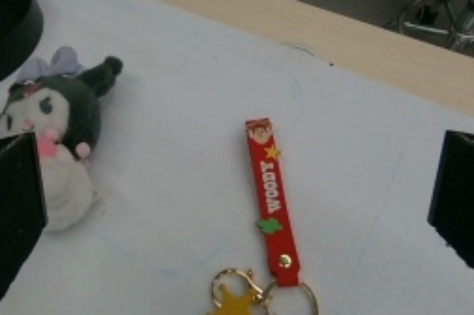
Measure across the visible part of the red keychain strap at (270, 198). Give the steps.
True size ≈ 10.3 cm
Edge pixels: (257, 121), (285, 285)
Size in the image = √((285 - 257)² + (285 - 121)²) = 166 px
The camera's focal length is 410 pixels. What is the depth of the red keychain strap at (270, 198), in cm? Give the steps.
Distance from the camera = focal length · true size / size in the image = 410 · 10.3 / 166 = 25.4 cm
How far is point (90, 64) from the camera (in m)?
0.340
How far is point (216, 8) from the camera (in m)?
0.400
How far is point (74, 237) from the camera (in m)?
0.249
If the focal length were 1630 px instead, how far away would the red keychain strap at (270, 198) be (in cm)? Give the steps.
Distance from the camera = focal length · true size / size in the image = 1630 · 10.3 / 166 = 101.1 cm
